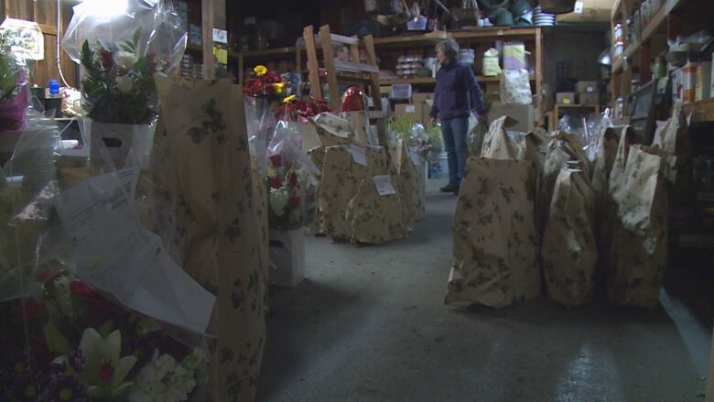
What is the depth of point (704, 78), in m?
2.277
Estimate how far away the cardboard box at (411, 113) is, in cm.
659.8
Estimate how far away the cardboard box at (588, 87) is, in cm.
744.5
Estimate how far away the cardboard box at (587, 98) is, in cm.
741.8
